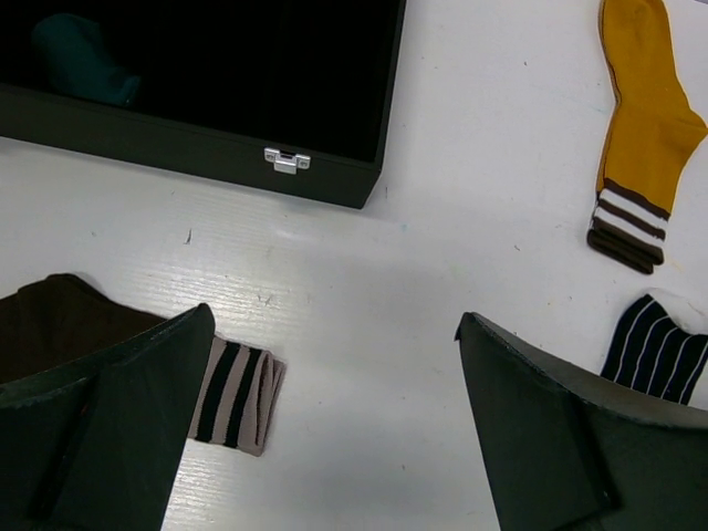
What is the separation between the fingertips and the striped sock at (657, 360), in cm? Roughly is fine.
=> 36 cm
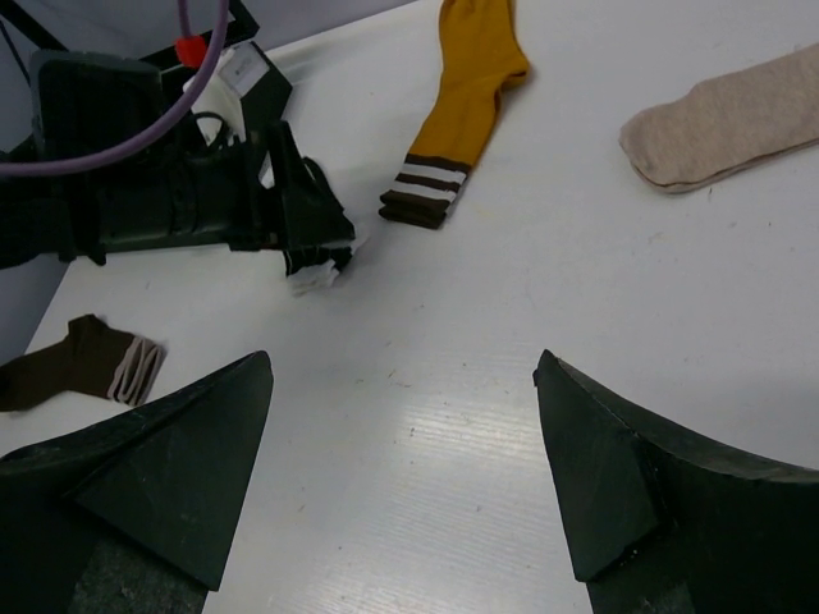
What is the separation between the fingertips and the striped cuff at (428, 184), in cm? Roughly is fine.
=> 34 cm
